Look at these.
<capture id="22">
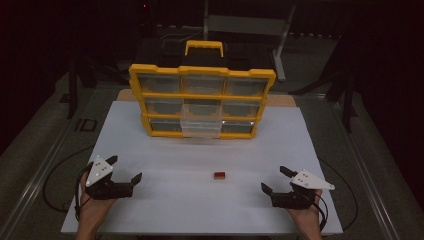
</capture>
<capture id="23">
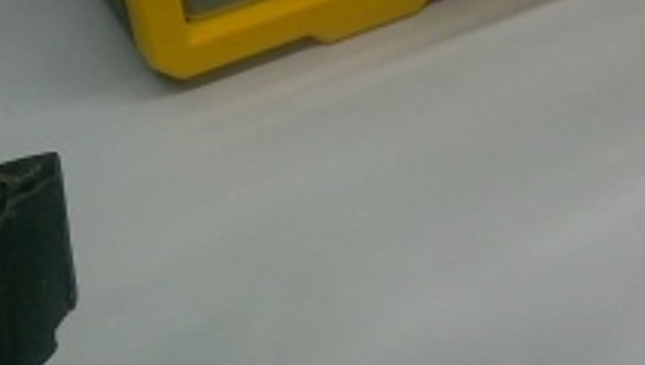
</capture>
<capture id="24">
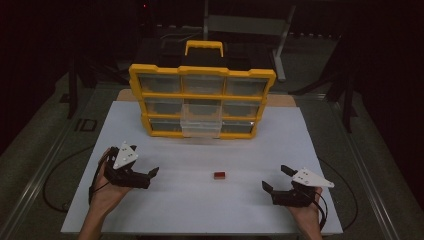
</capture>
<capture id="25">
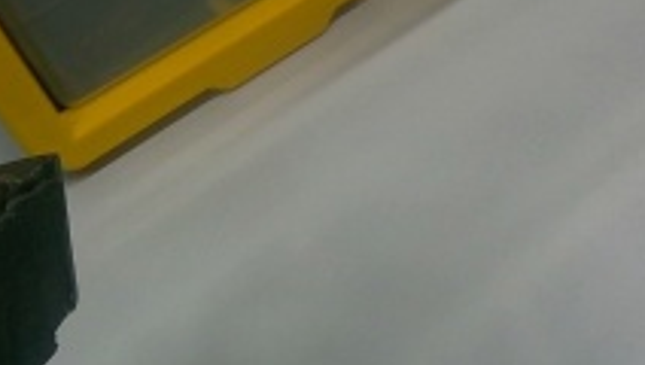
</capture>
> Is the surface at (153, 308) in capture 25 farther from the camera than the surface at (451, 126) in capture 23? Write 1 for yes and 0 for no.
0
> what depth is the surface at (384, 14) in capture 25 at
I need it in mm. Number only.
291
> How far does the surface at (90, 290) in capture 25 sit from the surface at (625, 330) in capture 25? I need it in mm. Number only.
174
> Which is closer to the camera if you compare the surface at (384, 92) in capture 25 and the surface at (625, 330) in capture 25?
surface at (625, 330) in capture 25
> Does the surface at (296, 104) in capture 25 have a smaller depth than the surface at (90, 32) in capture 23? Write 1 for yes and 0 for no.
1
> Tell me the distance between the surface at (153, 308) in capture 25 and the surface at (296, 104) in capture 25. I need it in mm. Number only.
97
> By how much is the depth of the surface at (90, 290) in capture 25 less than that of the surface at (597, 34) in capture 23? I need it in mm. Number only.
64
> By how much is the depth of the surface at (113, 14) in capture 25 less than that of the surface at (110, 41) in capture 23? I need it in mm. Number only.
78
